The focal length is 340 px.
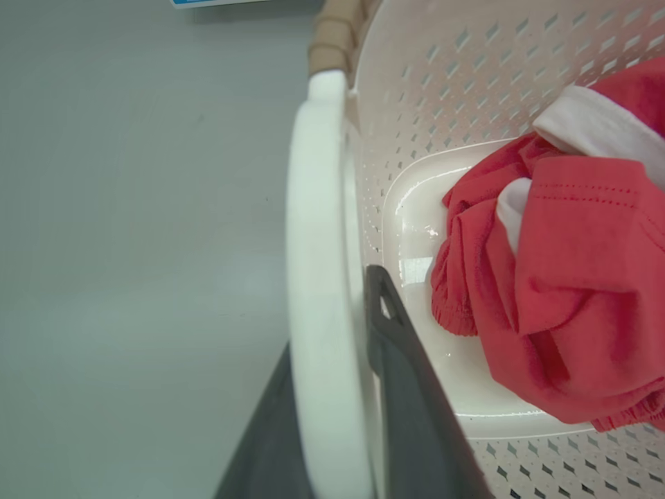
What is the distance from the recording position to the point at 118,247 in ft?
1.281

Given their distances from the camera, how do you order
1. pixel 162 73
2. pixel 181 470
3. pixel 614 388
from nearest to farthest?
pixel 614 388, pixel 181 470, pixel 162 73

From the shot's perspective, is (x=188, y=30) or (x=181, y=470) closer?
(x=181, y=470)

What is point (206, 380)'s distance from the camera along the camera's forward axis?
0.351m

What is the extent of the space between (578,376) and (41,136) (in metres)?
0.548

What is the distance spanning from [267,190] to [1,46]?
1.217 feet

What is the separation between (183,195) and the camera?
39.5 centimetres

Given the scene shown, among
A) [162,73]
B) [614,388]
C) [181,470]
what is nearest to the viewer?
[614,388]

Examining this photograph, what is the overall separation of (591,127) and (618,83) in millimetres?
23

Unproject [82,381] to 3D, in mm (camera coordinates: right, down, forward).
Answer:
(-278, 147, 375)

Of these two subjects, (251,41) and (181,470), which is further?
(251,41)

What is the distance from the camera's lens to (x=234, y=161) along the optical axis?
1.305 ft

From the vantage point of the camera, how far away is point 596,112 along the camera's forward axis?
14.7cm

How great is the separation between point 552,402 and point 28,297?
506 mm

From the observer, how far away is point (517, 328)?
0.143 m

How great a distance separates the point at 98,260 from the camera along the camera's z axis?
1.277 feet

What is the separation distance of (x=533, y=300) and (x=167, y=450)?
380 millimetres

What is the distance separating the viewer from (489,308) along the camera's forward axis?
0.157 m

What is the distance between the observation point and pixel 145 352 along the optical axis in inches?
14.78

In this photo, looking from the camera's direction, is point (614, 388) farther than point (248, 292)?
No

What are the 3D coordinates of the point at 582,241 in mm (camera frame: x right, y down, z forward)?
(95, -3, 122)

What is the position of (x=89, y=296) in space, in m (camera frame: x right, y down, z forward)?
(-0.272, 0.053, 0.385)

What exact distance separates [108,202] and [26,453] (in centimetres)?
29.8
